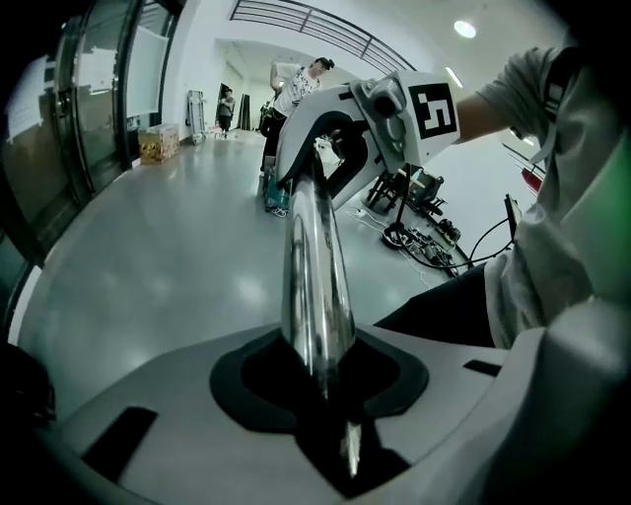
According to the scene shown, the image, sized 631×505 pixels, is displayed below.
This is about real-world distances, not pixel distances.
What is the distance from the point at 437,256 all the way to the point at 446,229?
204.2 centimetres

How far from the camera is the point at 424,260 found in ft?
5.914

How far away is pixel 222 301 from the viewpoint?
2.284 feet

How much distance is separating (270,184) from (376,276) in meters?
1.256

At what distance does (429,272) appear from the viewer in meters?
1.633

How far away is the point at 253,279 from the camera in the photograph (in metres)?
0.850

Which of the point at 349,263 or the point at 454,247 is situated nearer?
the point at 349,263

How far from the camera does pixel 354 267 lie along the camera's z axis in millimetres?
1226

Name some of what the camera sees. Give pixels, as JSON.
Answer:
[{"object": "tube", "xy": [316, 265]}]

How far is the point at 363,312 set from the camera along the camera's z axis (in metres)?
0.944

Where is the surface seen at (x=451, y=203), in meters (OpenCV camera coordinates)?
(3.552, -1.187, 3.019)

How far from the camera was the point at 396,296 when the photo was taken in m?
1.161

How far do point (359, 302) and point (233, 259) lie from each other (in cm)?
89.9

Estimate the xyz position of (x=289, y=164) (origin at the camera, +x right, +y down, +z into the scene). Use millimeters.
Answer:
(-23, -74, 120)

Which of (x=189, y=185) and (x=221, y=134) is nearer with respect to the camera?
(x=189, y=185)

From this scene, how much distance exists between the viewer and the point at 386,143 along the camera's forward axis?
128 mm

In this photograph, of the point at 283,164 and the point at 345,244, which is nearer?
the point at 283,164

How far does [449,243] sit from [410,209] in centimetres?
129.7
